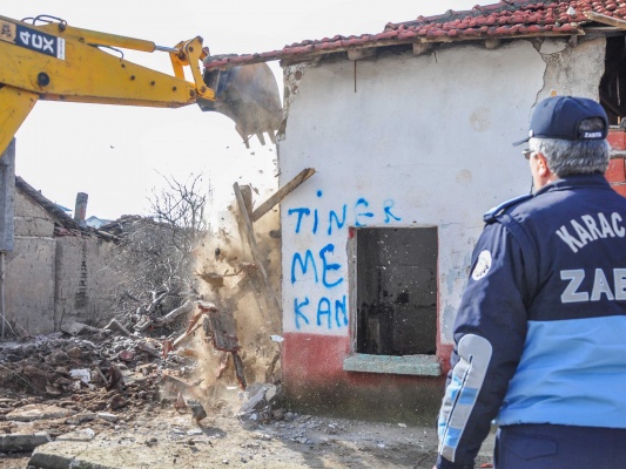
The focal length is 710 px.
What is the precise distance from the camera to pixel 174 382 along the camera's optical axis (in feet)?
30.8

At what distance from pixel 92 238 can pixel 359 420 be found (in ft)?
48.5

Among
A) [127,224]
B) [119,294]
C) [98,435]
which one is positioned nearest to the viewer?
[98,435]

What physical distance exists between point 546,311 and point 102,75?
17.4 feet

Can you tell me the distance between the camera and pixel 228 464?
648cm

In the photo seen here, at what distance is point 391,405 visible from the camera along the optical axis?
26.1 feet

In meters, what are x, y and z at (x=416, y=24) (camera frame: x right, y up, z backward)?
(1.51, 3.08, -10.29)

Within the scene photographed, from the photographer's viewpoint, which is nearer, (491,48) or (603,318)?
(603,318)

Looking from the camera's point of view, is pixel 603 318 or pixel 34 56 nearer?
pixel 603 318

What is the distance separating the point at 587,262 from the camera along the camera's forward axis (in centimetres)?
227

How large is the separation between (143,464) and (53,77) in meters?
3.49

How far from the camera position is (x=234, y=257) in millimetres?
9640

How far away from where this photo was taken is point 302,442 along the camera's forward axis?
7.31m

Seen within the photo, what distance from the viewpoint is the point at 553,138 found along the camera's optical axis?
2.46m

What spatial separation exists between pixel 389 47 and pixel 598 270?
20.3 ft

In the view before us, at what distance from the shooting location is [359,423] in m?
7.99

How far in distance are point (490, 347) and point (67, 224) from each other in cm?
1973

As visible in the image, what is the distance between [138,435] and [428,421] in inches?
123

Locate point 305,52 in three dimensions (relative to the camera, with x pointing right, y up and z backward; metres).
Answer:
(-0.08, 2.08, -8.04)

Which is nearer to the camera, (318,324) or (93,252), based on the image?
(318,324)

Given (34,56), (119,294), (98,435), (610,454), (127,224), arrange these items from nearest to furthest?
(610,454) < (34,56) < (98,435) < (119,294) < (127,224)

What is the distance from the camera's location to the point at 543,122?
8.12ft

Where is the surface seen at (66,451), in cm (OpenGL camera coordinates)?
(-230, -203, -666)
